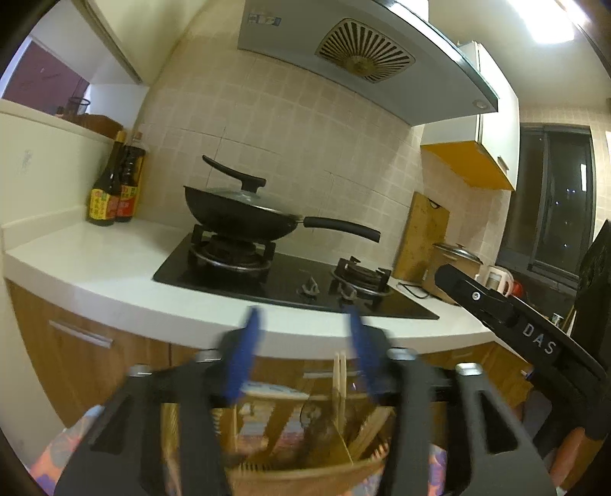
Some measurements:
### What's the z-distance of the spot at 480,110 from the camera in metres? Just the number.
0.576

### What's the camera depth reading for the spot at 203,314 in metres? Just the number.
0.308

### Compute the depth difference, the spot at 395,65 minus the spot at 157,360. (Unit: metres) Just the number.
0.301

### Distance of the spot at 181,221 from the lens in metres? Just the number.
0.777

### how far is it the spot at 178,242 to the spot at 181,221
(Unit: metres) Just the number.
0.220

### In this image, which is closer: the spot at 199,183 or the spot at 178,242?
spot at 178,242

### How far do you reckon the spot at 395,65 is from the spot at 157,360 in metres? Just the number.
1.054

